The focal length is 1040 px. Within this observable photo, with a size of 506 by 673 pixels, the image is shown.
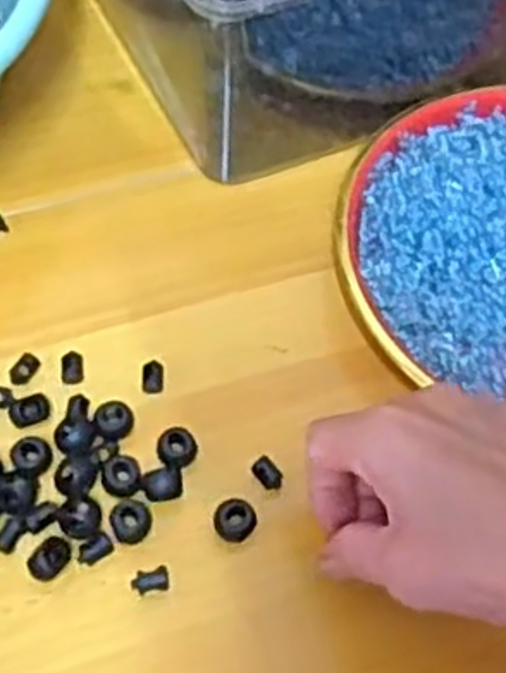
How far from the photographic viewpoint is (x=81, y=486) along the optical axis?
44.4 cm

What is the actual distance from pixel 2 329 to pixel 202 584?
188 millimetres

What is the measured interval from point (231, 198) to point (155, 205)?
4.2 centimetres

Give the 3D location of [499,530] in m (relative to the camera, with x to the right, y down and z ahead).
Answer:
(0.082, 0.063, 0.357)

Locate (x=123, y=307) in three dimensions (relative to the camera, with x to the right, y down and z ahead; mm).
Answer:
(-68, -16, 549)

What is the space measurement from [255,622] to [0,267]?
0.232 metres

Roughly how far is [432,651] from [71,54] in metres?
0.366

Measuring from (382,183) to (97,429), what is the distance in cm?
18.4

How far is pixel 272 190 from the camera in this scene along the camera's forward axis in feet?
1.765

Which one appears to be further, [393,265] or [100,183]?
[100,183]

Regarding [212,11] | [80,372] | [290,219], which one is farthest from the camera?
[290,219]

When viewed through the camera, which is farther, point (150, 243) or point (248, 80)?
point (150, 243)

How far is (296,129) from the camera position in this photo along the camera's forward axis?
0.522m

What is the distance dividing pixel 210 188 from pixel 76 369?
128mm

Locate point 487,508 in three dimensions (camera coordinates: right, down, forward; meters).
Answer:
(0.079, 0.057, 0.361)

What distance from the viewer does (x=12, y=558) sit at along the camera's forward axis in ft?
1.438

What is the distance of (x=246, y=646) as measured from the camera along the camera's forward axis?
43.4cm

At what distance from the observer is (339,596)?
0.444m

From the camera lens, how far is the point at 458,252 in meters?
0.502

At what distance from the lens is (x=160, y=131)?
21.99 inches

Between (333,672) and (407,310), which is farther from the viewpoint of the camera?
(407,310)

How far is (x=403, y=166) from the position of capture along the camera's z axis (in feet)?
1.704

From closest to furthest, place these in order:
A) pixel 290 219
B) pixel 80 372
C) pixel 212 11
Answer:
pixel 212 11
pixel 80 372
pixel 290 219
